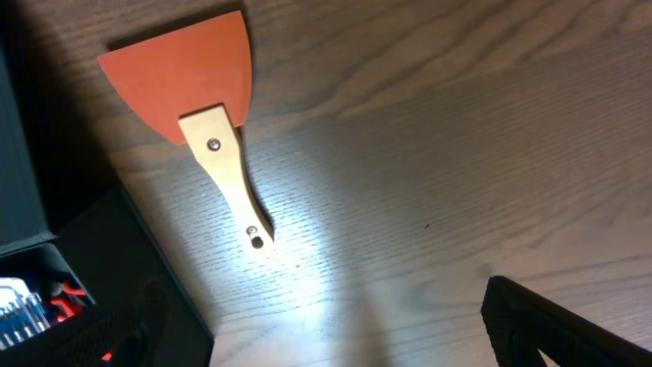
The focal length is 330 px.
Given the point at [635, 202] and the point at [349, 90], the farther one from the lens is the point at [635, 202].
Measured from the camera, the farther of the point at [469, 268] and the point at [531, 68] is the point at [469, 268].
Of the point at [54, 319] and the point at [297, 41], the camera is farther from the point at [54, 319].
The estimated depth of the point at [153, 155] from the camera is 25.3 centimetres.
A straight line from the point at [469, 268] to the point at [54, 319] would be 37.3 centimetres long.
